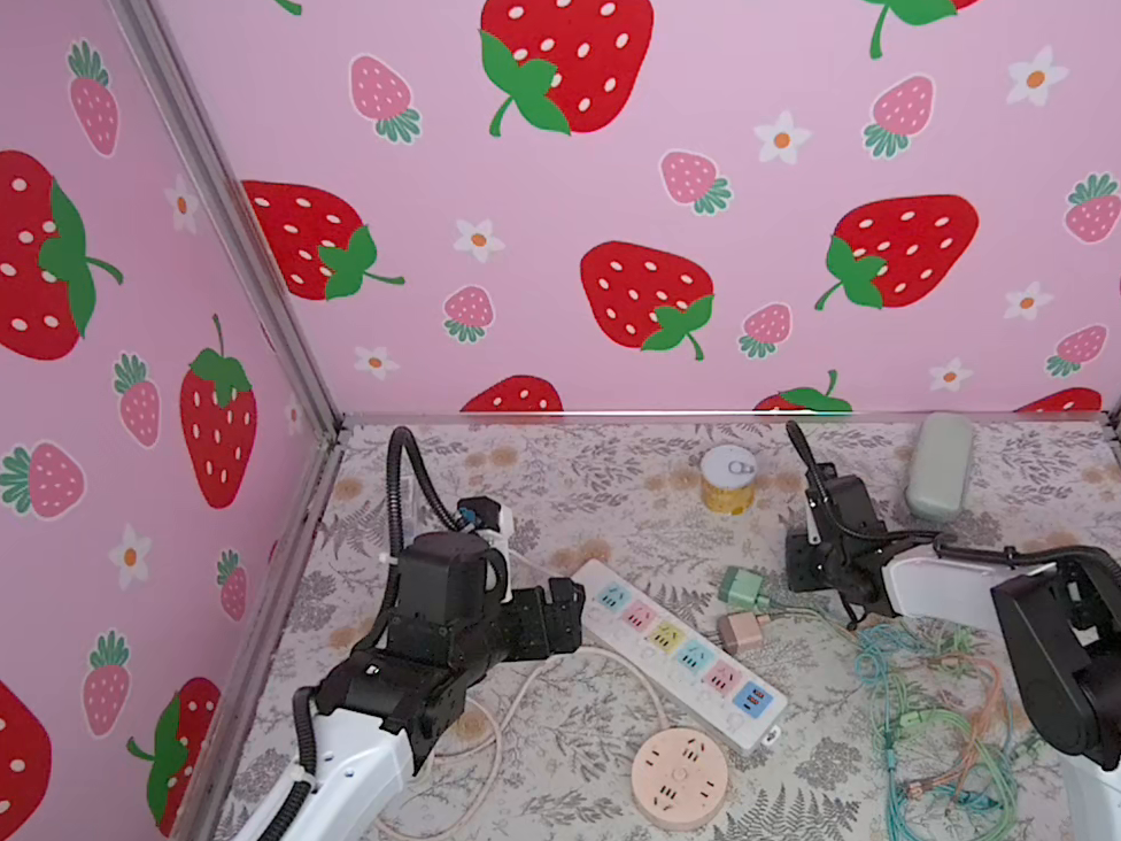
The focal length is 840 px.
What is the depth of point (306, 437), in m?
1.243
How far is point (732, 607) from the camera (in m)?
1.035
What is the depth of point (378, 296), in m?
1.118
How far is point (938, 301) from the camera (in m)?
1.124
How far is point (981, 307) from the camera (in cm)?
113.8
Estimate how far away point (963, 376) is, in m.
1.228
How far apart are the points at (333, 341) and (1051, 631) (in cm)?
99.7
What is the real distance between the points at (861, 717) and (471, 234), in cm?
75.1
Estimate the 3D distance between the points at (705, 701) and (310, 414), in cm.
73.9
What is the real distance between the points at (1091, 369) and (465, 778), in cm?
100.9
